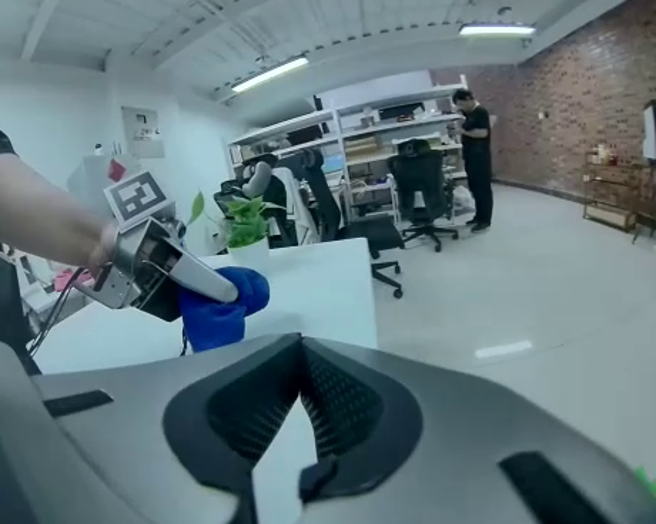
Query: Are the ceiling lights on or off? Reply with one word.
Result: On
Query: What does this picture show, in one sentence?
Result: It shows a bright workshop or office where a hand-held gripper with a square black-and-white marker holds a blue item over a white table, with office chairs and shelves behind it.
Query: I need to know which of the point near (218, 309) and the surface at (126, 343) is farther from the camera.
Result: the surface at (126, 343)
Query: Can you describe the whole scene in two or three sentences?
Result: A wide-angle view looks past a gripper's dark jaws at a white table, where someone's arm reaches in with another gripper holding something blue next to a potted plant. Behind the table are black office chairs and white shelves, with a person in dark clothes standing beside them. The room has a shiny pale floor, a white ceiling and a brick wall on the right.
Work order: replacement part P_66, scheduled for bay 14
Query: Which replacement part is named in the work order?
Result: The replacement part is P_66.
